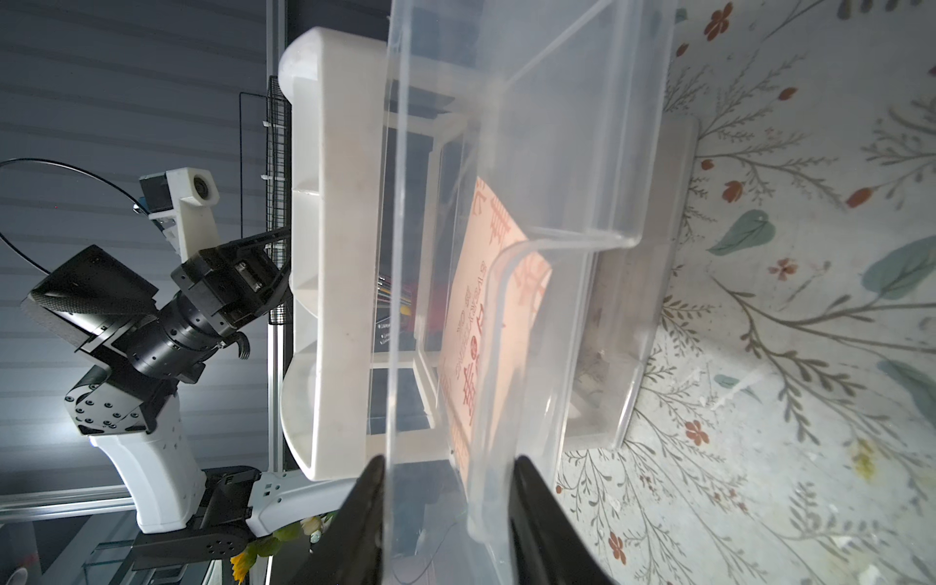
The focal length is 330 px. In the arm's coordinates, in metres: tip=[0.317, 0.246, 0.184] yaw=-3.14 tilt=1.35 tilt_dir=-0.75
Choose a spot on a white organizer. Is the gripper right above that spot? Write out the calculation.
White organizer: at (330, 253)
Spot straight below the gripper: (836, 448)
Gap right in the picture: about -0.048 m
Gap up in the picture: about 0.075 m
Picture right, in the arm's axes = (cos(yaw), sin(yaw)) = (cos(-3.14), sin(-3.14)) = (-1.000, -0.002)
Picture up, in the arm's axes = (-sin(yaw), cos(yaw)) = (0.002, -1.000)
Move = gap right * picture right + gap up * picture up = -0.048 * (-1.000, -0.002) + 0.075 * (0.002, -1.000) = (0.048, -0.075) m
Goal = tip + move = (0.317, 0.246) + (0.048, -0.075) = (0.365, 0.171) m
Distance to move = sqrt(0.048^2 + (-0.075)^2) = 0.089 m
Lined up (within 0.02 m)? 0.089 >= 0.02, so no
